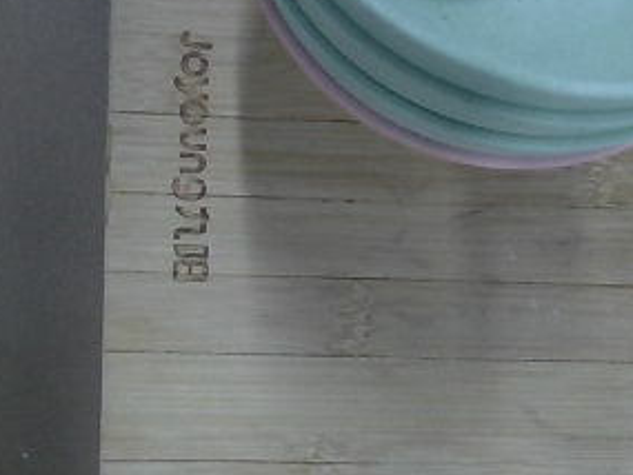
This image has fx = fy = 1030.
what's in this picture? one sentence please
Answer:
a light wooden board with lettering burned into it sits on a dark grey surface, with a stack of round pale teal dishes and a pink one at the bottom in the upper right.
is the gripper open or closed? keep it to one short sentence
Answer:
the gripper can't be seen in this photo, so there's no telling.
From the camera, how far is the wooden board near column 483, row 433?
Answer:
0.292 m
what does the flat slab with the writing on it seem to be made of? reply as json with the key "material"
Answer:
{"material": "wood, possibly bamboo"}
